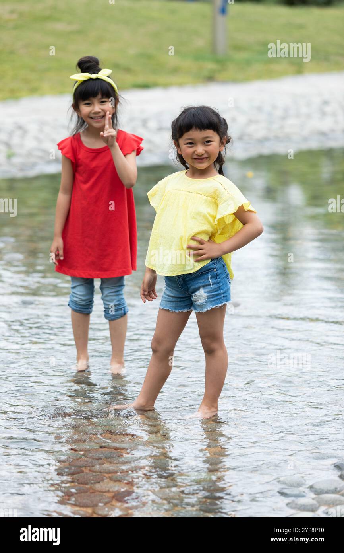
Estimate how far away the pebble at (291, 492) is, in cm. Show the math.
Opposite edges: (278, 492), (305, 493)
Actual span ≈ 10.3 cm
Span in the image = √((305 − 278)² + (493 − 492)²) = 27 px
Focal length ≈ 1640 px
Distance from the camera = focal length × actual span ÷ span in the image = 1640 × 10.3 ÷ 27 = 625.6 cm
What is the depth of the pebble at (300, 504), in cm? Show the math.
Opposite edges: (286, 504), (318, 506)
Actual span ≈ 11.6 cm
Span in the image = √((318 − 286)² + (506 − 504)²) = 32 px
Distance from the camera = focal length × actual span ÷ span in the image = 1640 × 11.6 ÷ 32 = 594.5 cm
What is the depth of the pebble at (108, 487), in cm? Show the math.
Opposite edges: (94, 485), (126, 488)
Actual span ≈ 12.3 cm
Span in the image = √((126 − 94)² + (488 − 485)²) = 32 px
Distance from the camera = focal length × actual span ÷ span in the image = 1640 × 12.3 ÷ 32 = 630.4 cm
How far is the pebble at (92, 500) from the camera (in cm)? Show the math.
Opposite edges: (73, 500), (110, 499)
Actual span ≈ 13.8 cm
Span in the image = √((110 − 73)² + (500 − 499)²) = 37 px
Distance from the camera = focal length × actual span ÷ span in the image = 1640 × 13.8 ÷ 37 = 611.7 cm
